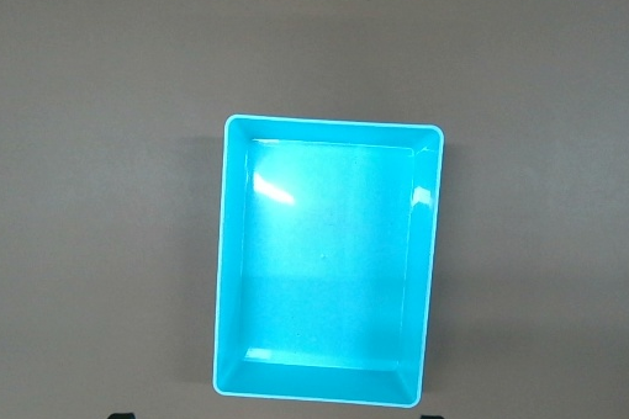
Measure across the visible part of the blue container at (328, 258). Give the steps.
True size ≈ 32.1 cm
Edge pixels: (319, 401), (335, 120)
Apparent size = √((335 - 319)² + (401 - 120)²) = 281 px
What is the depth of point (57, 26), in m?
0.613
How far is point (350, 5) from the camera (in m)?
0.604
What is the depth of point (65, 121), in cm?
62.4
